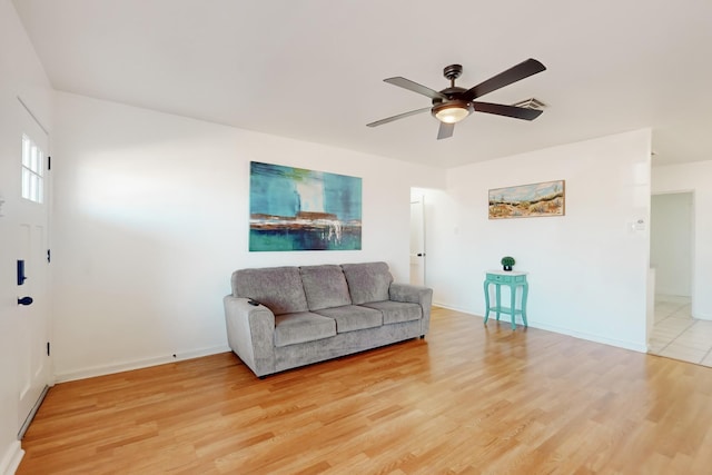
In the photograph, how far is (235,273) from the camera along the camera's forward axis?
3477mm

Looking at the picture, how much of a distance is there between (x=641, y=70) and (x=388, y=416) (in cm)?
304

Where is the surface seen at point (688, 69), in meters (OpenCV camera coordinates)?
(2.35, -1.19, 2.35)

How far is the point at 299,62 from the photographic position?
91.8 inches

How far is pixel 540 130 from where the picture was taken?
147 inches

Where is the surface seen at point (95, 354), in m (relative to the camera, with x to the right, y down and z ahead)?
(-2.31, 1.03, 2.94)

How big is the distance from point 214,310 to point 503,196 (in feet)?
13.9

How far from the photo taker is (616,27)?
1.90 m

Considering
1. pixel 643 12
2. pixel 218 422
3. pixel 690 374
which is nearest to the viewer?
pixel 643 12

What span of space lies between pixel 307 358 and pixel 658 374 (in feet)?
10.6

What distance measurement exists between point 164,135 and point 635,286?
5.31m

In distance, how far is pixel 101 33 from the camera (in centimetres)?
202

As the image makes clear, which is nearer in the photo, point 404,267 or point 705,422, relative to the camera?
point 705,422

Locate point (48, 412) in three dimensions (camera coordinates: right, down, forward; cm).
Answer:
(-215, 122, 233)

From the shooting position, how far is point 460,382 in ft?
9.46

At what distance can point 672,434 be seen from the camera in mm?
2129

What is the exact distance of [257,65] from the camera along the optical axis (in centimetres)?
237

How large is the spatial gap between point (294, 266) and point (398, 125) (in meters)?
1.99

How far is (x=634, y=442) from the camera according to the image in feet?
6.72

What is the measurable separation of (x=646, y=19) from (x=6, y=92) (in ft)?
11.3

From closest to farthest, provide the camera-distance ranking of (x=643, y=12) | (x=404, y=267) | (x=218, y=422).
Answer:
(x=643, y=12), (x=218, y=422), (x=404, y=267)

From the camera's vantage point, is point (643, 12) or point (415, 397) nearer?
point (643, 12)
